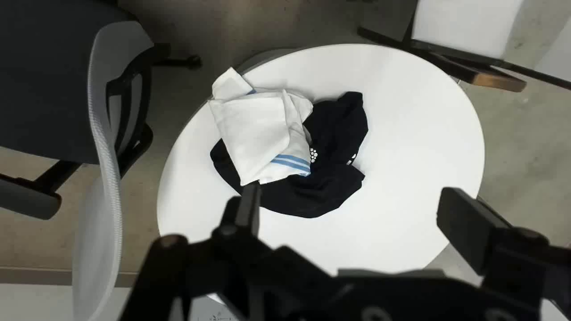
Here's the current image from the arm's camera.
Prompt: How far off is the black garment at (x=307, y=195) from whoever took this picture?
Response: 31.4 in

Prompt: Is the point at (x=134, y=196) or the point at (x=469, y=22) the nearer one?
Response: the point at (x=469, y=22)

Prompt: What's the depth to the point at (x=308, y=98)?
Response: 29.3 in

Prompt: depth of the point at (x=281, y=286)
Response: 3.4 in

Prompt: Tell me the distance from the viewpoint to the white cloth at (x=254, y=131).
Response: 27.4 in

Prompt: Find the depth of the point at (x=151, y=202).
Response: 70.6 in

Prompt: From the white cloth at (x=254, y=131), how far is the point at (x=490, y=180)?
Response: 75.6 in

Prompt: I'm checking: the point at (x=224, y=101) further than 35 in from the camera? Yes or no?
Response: no

